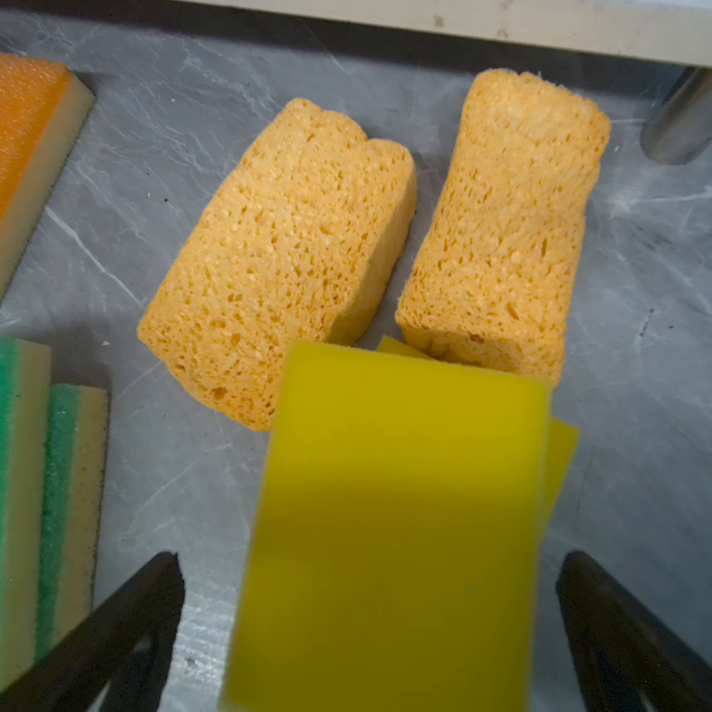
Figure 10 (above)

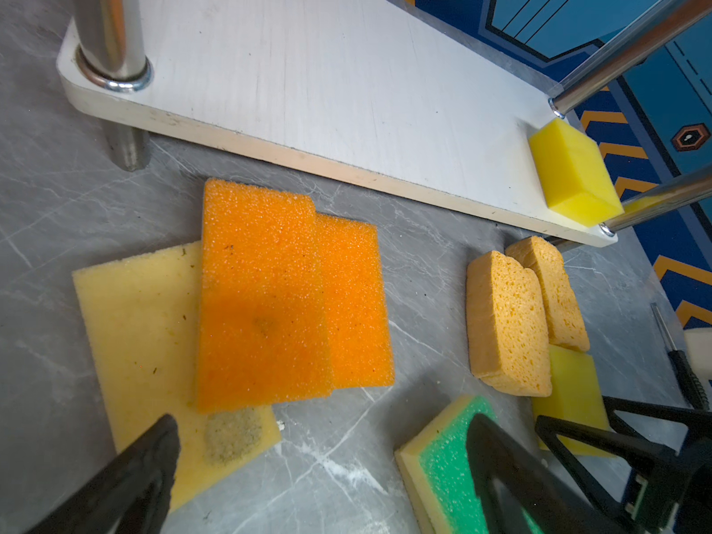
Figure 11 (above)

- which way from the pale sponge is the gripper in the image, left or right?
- Right
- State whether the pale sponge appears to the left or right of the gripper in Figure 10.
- Right
